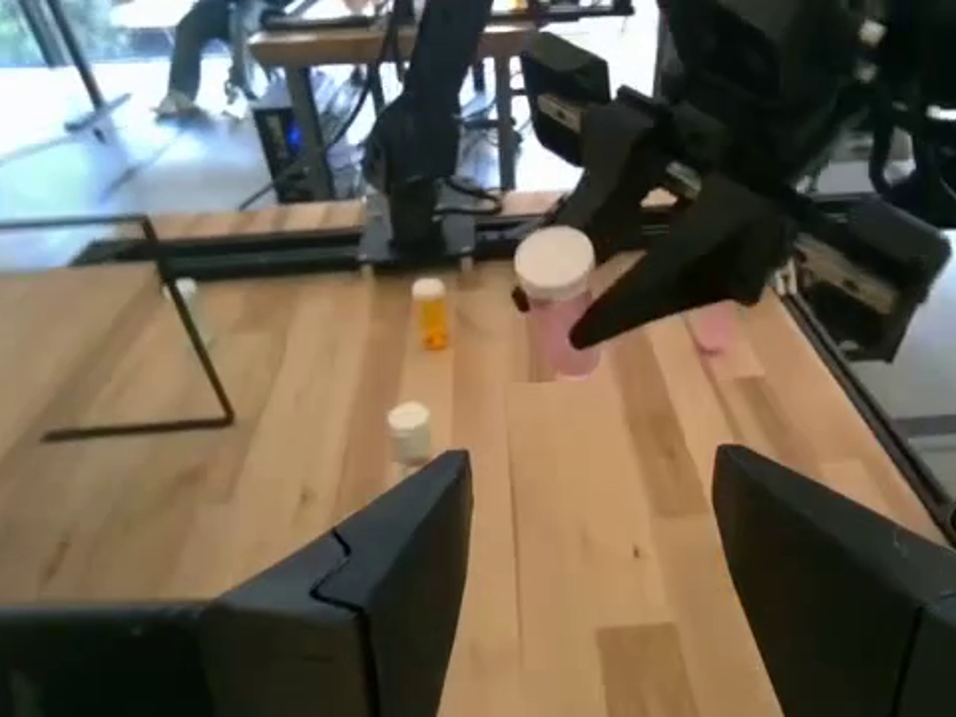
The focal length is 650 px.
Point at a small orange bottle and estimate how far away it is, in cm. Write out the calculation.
Location: (427, 289)
Edge pixels: (427, 277), (434, 348)
Size in pixels = √((434 - 427)² + (348 - 277)²) = 71 px
Physical size ≈ 6.6 cm
Distance = focal length · physical size / size in pixels = 650 · 6.6 / 71 = 60.4 cm
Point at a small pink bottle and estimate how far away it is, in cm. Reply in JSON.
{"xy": [554, 259], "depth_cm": 21.4}
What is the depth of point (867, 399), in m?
0.520
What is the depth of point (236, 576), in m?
0.409
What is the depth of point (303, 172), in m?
2.420
